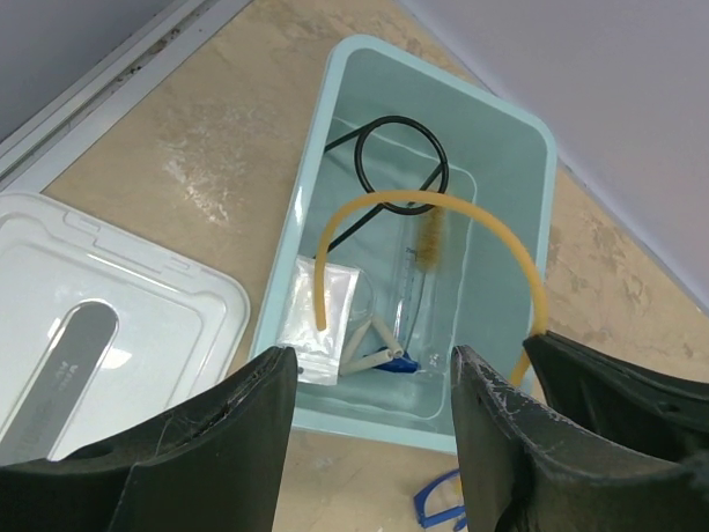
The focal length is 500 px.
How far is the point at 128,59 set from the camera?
48.2cm

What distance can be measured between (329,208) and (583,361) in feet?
1.02

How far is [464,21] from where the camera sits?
57.0cm

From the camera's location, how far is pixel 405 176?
1.740ft

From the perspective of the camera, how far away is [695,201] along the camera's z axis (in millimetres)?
570

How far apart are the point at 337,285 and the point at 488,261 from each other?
6.06 inches

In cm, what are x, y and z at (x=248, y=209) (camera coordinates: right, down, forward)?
(-9.8, -5.2, 47.3)

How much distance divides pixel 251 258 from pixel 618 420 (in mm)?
334

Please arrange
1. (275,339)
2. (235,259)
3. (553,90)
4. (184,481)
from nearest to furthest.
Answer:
(184,481) < (275,339) < (235,259) < (553,90)

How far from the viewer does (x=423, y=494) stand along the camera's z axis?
0.48 metres

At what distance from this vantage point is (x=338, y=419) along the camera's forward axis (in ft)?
1.05

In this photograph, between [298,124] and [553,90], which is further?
[553,90]

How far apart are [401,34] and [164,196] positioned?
1.071 ft

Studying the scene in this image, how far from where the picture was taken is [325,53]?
1.753ft

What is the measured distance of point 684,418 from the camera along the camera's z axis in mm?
202

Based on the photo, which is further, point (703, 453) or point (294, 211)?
point (294, 211)

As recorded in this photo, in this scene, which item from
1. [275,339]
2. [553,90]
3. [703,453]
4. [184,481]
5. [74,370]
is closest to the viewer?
[184,481]

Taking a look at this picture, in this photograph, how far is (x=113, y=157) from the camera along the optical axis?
443 mm

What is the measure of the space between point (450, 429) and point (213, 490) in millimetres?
360

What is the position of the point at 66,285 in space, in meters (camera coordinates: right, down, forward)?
(-0.220, 0.015, 0.400)

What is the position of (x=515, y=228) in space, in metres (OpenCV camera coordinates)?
(0.145, -0.034, 0.439)

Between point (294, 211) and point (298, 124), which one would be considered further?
point (298, 124)

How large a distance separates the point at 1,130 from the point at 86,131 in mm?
59
